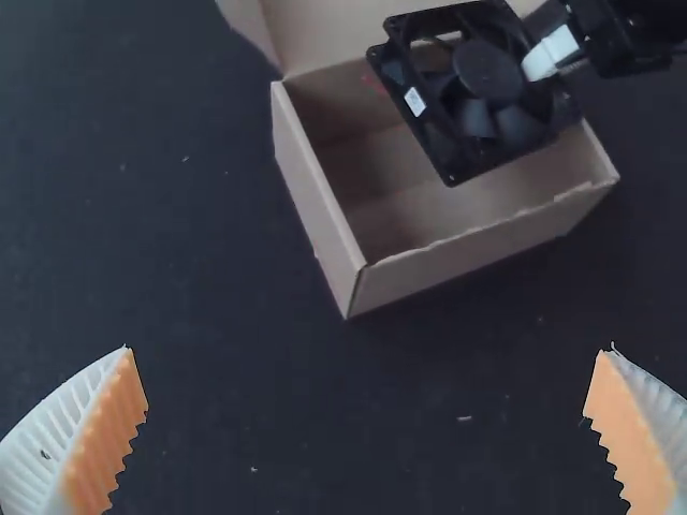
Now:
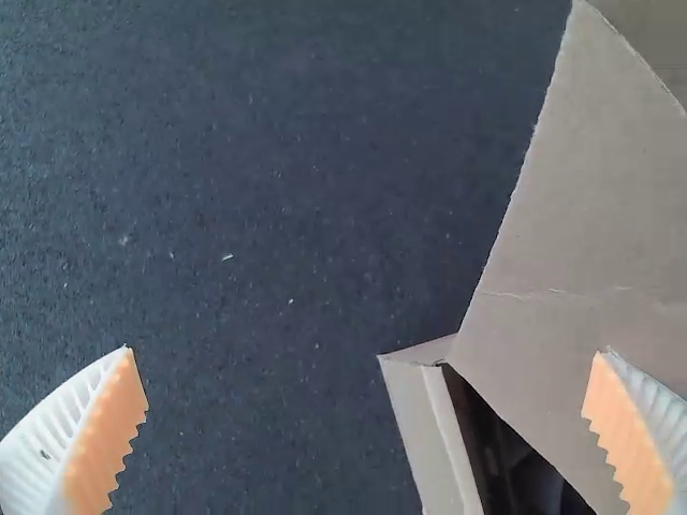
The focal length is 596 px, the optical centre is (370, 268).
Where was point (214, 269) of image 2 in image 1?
[177, 169]
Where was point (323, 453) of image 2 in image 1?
[263, 256]
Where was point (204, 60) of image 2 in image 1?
[152, 72]
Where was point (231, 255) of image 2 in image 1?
[186, 159]
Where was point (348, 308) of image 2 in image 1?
[260, 169]
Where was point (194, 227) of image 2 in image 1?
[162, 151]
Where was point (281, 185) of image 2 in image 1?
[209, 118]
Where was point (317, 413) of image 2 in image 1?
[254, 232]
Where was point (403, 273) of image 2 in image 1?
hidden
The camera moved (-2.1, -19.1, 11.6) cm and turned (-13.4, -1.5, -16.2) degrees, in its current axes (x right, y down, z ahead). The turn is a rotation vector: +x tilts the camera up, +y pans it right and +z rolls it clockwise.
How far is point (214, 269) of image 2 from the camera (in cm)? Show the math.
Match in image 1: (177, 169)
Lens distortion: too large to triangulate
Depth by eye ≈ 24.6 cm
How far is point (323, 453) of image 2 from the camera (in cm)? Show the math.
Match in image 1: (263, 256)
Lens distortion: too large to triangulate
Depth by eye ≈ 24.6 cm
